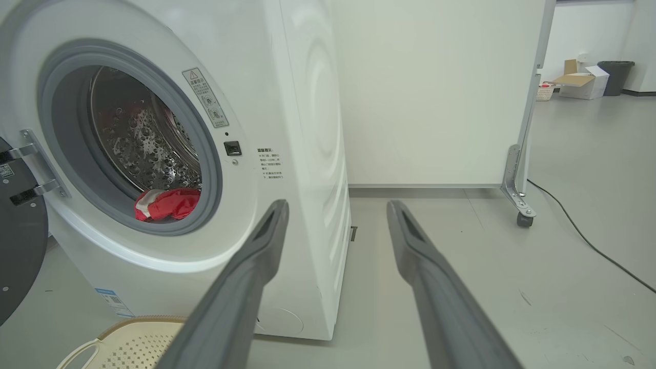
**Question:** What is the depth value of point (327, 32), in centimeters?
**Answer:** about 52.4 cm

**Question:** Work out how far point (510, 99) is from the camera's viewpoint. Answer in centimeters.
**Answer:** about 75.2 cm

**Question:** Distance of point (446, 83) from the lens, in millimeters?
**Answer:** about 766 mm

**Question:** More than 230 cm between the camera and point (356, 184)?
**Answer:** no

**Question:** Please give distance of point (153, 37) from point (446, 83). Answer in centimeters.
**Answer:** about 75.9 cm

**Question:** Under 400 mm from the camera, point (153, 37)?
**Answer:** yes

